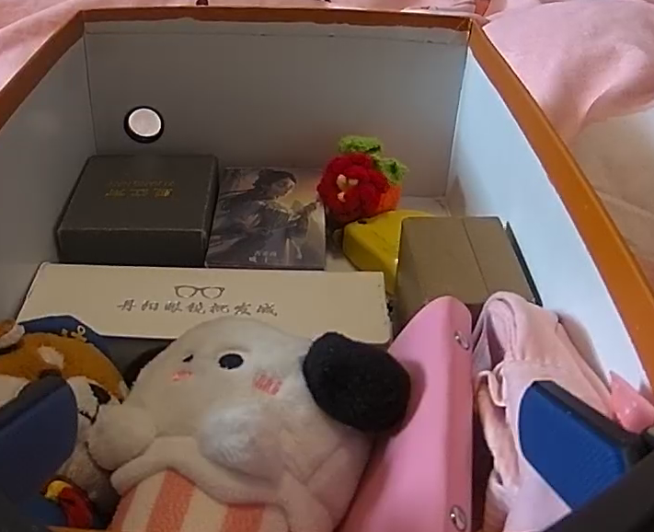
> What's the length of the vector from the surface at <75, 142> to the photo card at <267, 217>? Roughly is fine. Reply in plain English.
roughly 11 centimeters
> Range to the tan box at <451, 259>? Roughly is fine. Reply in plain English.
Approximately 27 centimeters.
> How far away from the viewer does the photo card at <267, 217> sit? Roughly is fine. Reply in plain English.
The photo card at <267, 217> sits about 34 centimeters away.
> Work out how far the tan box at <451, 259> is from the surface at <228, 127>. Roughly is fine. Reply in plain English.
They're about 16 centimeters apart.
